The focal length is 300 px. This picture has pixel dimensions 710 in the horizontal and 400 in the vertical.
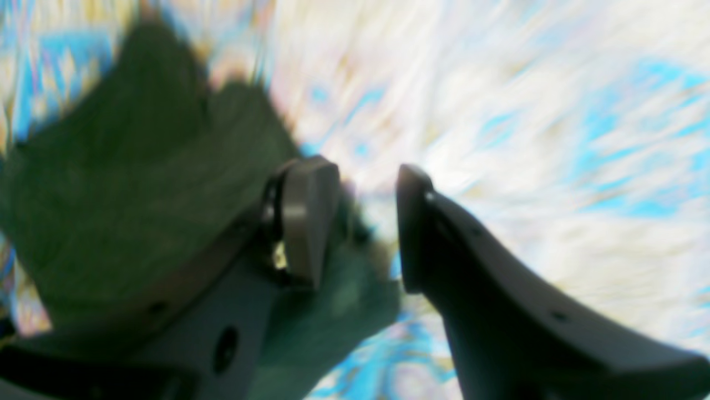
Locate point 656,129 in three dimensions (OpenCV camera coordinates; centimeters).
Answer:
(17.6, -4.2, 17.5)

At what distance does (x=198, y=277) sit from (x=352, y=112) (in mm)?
139

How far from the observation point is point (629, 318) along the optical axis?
0.618ft

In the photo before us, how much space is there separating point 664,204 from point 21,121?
1.337 ft

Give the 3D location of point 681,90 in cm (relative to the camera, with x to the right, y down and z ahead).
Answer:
(18.9, -6.4, 17.2)

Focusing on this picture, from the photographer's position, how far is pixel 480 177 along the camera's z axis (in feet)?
0.60

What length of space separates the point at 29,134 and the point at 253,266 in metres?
0.22

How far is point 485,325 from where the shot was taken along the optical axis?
6.6cm

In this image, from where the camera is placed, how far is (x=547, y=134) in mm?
178

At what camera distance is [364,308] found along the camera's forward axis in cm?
17.5

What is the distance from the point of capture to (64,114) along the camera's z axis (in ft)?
0.61

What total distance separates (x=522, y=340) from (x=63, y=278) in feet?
0.82

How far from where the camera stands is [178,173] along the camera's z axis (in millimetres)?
176

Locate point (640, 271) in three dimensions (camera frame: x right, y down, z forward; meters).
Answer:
(0.176, 0.044, 0.186)

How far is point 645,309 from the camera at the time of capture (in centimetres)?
18.8

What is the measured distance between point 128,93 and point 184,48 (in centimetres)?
4.2

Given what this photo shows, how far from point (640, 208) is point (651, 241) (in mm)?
22

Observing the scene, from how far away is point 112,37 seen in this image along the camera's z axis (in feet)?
0.61
